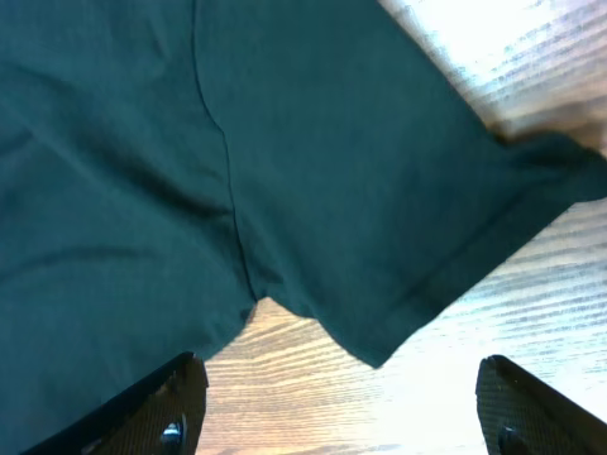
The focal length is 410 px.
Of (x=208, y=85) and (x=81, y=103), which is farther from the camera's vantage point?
(x=81, y=103)

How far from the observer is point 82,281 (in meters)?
0.295

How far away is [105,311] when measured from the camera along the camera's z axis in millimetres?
298

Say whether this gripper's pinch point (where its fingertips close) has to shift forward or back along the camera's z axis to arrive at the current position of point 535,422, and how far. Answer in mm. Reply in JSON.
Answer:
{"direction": "back", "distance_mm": 30}

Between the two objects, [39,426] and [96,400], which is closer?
[96,400]

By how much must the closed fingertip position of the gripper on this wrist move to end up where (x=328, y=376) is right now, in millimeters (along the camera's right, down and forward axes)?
(7, 54, 149)

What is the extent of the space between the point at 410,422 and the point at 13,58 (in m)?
0.306

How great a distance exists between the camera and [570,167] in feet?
0.494

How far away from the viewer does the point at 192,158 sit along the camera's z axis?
22.1cm

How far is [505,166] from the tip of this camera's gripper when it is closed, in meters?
0.116

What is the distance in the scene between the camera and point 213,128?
0.681 feet

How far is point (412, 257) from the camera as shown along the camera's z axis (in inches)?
7.43

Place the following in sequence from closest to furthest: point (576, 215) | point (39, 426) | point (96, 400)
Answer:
point (576, 215), point (96, 400), point (39, 426)

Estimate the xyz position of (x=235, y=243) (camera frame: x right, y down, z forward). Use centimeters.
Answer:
(-3.6, 0.9, 22.7)

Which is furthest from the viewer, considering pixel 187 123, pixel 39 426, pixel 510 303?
pixel 39 426

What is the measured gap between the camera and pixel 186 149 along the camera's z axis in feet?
0.722

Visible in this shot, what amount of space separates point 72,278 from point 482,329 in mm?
268

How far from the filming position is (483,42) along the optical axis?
15.2 cm

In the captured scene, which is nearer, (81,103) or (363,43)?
(363,43)

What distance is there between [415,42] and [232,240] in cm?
13.4

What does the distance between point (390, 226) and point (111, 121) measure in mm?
161

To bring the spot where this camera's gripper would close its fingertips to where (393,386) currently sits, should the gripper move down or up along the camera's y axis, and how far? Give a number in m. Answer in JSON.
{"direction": "down", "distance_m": 0.055}

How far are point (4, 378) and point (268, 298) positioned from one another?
0.307 metres

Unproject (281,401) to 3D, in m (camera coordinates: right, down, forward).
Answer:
(-0.014, 0.112, 0.267)

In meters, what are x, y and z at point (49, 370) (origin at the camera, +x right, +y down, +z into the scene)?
(-0.209, 0.119, 0.359)

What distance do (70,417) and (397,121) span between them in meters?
0.377

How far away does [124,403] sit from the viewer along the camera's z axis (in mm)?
70
